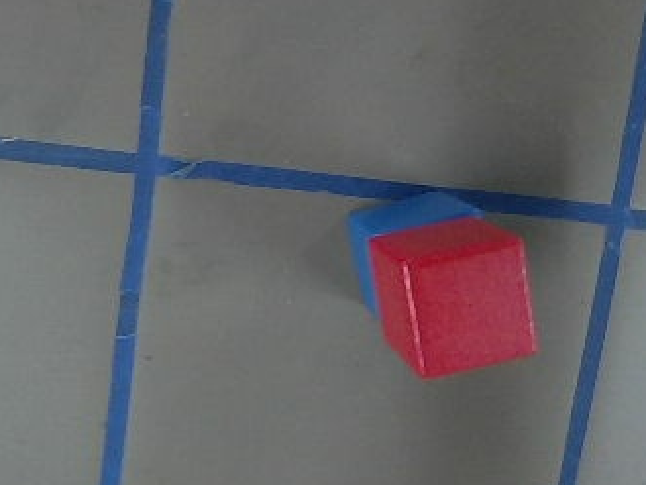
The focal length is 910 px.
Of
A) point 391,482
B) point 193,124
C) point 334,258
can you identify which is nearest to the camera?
point 193,124

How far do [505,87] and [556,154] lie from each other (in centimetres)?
4.3

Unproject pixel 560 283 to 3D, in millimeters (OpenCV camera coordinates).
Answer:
(118, 20, 478)

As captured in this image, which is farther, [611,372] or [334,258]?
[611,372]

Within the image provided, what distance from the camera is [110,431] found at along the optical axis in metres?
0.441

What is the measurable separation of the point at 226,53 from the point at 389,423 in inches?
7.94

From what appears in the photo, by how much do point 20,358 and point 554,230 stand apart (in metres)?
0.268

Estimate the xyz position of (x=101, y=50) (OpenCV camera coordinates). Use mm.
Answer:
(-100, -88, 403)

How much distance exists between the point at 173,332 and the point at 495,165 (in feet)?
0.578

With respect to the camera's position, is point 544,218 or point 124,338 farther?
point 544,218

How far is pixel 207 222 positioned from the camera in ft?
1.414

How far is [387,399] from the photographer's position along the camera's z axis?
1.544 ft

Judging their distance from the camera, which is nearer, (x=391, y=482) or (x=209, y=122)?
(x=209, y=122)

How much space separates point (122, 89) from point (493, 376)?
23.5cm

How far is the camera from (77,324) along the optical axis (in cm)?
42.7

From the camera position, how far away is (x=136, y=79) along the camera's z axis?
16.13 inches

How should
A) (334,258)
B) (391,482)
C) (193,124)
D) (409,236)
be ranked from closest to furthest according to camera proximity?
(409,236)
(193,124)
(334,258)
(391,482)

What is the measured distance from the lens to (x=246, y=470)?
461 millimetres

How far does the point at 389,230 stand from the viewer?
1.334 feet

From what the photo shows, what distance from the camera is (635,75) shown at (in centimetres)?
46.4

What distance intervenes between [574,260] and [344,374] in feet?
0.421

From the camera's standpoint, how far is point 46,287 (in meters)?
0.420

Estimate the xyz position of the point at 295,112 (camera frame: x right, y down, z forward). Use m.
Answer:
(-0.013, -0.061, 0.430)
